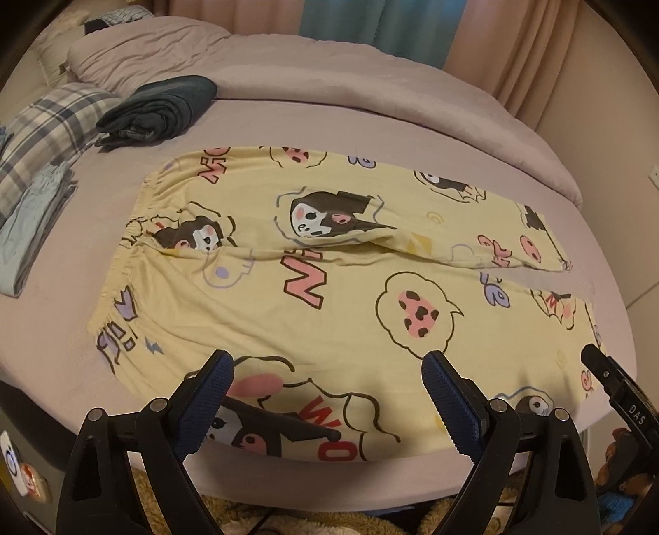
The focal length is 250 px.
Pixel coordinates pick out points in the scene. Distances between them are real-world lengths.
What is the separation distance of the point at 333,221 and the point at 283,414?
0.571 ft

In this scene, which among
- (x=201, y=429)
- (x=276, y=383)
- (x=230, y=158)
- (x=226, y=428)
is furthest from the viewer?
(x=230, y=158)

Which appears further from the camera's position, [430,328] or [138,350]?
[430,328]

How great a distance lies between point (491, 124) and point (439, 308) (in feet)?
1.951

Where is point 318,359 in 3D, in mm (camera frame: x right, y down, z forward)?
(-6, 56, 183)

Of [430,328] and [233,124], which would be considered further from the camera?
[233,124]

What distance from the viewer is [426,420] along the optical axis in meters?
0.168

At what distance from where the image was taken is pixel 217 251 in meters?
0.214

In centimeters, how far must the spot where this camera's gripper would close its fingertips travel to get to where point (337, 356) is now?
6.0

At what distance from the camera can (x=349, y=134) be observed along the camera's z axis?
401mm

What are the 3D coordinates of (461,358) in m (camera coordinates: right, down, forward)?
(0.121, 0.068, 0.201)

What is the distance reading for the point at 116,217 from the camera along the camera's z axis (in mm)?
230

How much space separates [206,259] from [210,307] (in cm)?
4.7

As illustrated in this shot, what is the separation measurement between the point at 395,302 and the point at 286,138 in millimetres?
317

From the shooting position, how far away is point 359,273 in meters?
0.231

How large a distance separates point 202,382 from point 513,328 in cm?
29.2

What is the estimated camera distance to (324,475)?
5.42 inches

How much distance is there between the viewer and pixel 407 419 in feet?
0.545

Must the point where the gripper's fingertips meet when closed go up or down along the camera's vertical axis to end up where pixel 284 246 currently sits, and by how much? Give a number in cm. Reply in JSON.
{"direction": "up", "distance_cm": 6.6}

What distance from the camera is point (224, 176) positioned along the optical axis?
285mm

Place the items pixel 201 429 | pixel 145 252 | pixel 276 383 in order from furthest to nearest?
pixel 145 252
pixel 276 383
pixel 201 429

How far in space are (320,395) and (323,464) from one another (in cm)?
5.2

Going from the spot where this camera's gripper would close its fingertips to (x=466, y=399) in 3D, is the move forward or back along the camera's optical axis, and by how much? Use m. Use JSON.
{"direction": "back", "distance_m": 0.058}

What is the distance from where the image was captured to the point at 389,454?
14.4cm

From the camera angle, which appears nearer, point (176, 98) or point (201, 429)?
point (201, 429)

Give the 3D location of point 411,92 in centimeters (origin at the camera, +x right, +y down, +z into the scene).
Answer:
(19.8, -45.0, 45.5)

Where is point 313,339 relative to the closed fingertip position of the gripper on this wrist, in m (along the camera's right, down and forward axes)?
(-0.010, 0.009, 0.060)
